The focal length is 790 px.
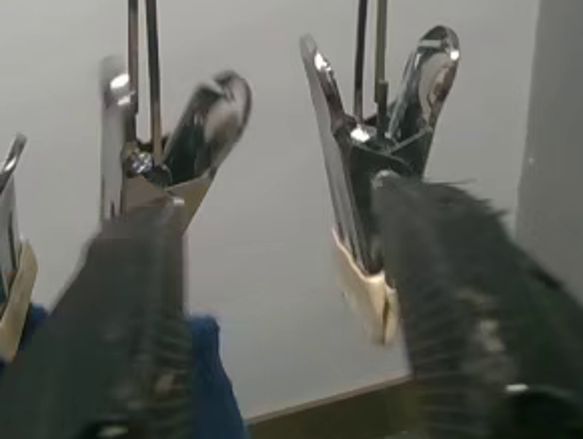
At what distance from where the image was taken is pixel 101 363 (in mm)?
72

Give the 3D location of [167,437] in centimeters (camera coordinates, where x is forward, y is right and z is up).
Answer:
(6.9, -1.1, -1.9)

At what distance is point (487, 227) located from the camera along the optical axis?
0.298 ft

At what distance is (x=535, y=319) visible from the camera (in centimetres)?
7.7

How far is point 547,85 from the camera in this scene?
0.99m

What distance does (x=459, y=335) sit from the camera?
76mm

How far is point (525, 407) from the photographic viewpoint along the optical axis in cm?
7.0

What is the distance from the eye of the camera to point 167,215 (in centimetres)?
9.8

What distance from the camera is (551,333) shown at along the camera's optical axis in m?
0.08

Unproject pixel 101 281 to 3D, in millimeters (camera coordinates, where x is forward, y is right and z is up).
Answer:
(83, -20, -6)

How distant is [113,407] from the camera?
67 mm
